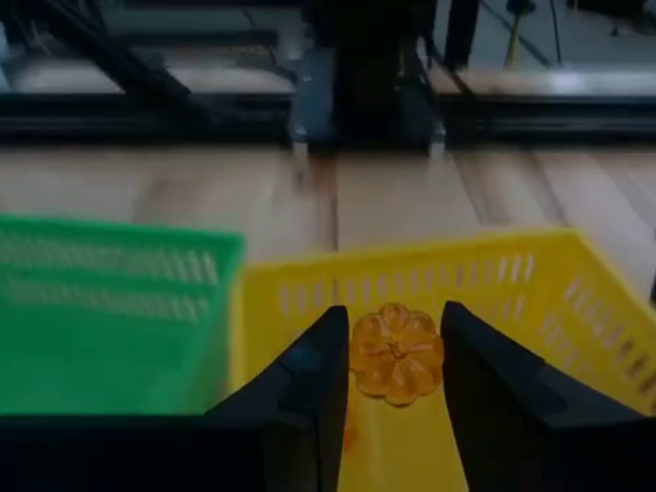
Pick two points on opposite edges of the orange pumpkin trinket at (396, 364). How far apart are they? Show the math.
True size ≈ 2.3 cm
Edges: (396, 302), (396, 406)
Size in the image = 406 − 302 = 104 px
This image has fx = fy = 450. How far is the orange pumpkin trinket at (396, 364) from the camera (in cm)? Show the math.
Depth = focal length × true size ÷ size in the image = 450 × 2.3 ÷ 104 = 10.0 cm
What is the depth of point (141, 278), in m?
0.206
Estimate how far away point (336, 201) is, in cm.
31.1
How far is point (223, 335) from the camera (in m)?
0.167
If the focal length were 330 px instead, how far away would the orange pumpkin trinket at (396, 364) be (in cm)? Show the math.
Depth = focal length × true size ÷ size in the image = 330 × 2.3 ÷ 104 = 7.3 cm
